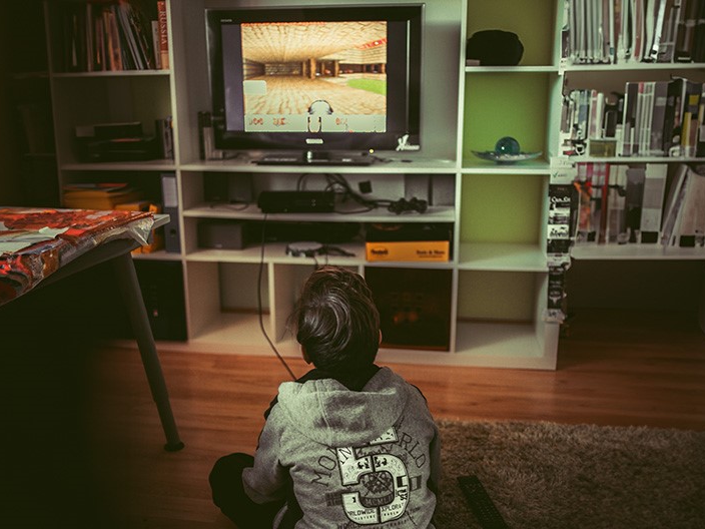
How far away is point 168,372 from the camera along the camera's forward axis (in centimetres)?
267

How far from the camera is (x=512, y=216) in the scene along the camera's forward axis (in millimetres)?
3056

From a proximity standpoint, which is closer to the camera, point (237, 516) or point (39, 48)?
point (237, 516)

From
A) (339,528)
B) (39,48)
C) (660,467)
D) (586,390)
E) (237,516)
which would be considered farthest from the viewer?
(39,48)

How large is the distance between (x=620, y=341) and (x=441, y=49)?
4.88ft

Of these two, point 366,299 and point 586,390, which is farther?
point 586,390

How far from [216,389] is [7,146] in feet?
5.07

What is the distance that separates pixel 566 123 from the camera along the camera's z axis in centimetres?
259

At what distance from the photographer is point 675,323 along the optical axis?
3.12m

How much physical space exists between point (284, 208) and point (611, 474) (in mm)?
1561

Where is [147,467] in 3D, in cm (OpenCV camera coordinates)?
(-62, 61, 201)

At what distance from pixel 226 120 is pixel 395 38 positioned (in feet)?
2.56

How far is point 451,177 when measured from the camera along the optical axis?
295 centimetres

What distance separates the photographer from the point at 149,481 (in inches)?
76.1

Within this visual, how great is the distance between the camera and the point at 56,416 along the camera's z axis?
2.38 m

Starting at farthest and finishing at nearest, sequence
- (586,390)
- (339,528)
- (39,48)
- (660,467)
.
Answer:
(39,48)
(586,390)
(660,467)
(339,528)

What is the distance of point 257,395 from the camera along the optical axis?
2.47 meters

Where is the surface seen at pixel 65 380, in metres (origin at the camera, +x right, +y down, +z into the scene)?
(-1.16, 0.47, 2.68)

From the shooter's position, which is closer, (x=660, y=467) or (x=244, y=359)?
(x=660, y=467)

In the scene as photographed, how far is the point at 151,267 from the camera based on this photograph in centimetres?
285

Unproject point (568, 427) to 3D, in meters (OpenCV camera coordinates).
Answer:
(0.71, 0.53, 2.20)

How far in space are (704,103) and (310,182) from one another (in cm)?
166

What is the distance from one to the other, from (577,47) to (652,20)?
295 mm
